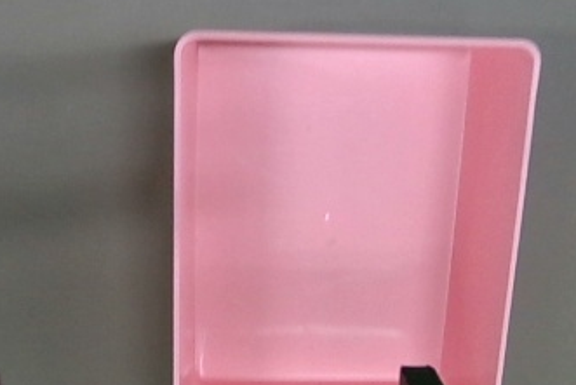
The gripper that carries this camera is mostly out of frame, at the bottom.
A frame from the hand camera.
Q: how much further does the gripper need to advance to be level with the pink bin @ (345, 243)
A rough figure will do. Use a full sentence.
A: Only counting the approach direction, the pink bin @ (345, 243) is forward of the fingertip plane by 400mm.
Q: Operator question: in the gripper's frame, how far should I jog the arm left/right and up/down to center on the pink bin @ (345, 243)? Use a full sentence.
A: In the tool frame, pointing the fingers straight at the pink bin @ (345, 243) calls for a shift of 99mm right and 80mm down.
